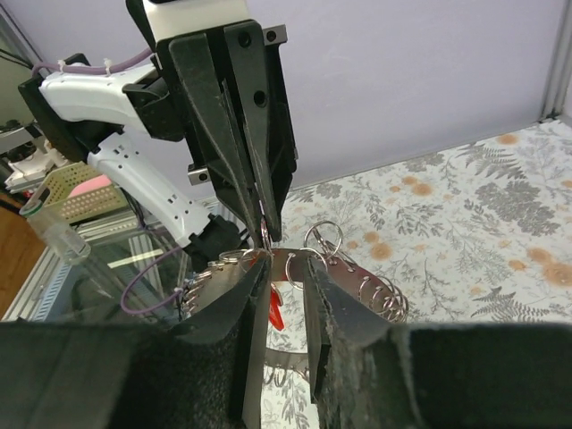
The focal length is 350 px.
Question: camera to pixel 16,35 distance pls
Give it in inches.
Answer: 24.2 inches

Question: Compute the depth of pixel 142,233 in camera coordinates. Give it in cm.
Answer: 87.3 centimeters

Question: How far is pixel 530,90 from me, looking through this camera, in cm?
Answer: 78.4 centimeters

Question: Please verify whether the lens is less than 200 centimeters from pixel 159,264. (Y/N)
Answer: Y

